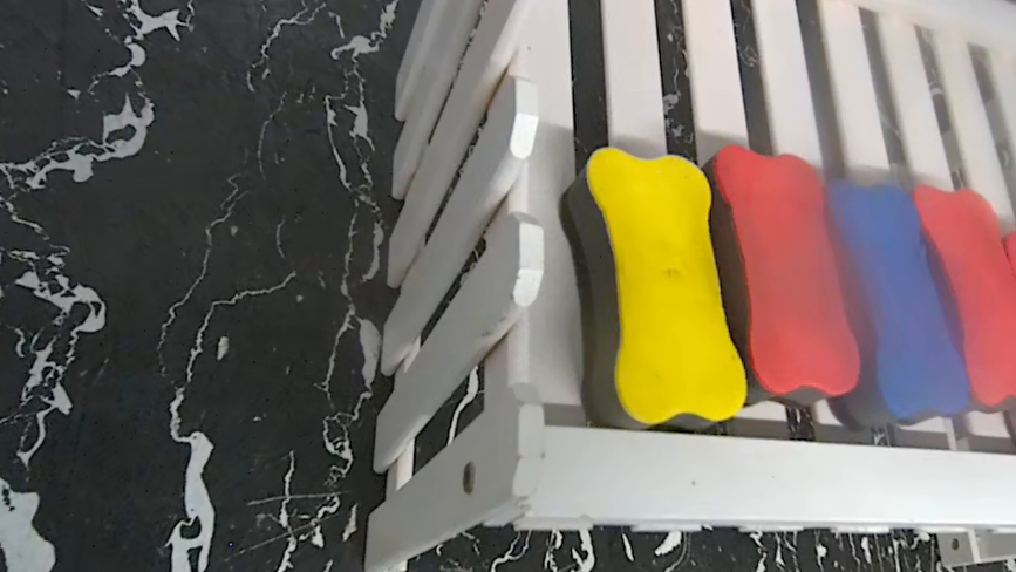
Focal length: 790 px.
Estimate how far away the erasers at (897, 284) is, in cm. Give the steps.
Physical size ≈ 7.1 cm
Endpoints: (885, 184), (914, 423)
Size in the image = √((914 − 885)² + (423 − 184)²) = 241 px
Distance from the camera = focal length × physical size ÷ size in the image = 790 × 7.1 ÷ 241 = 23.3 cm
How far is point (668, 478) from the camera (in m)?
0.191
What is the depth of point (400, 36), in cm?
38.0
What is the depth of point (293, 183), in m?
0.332
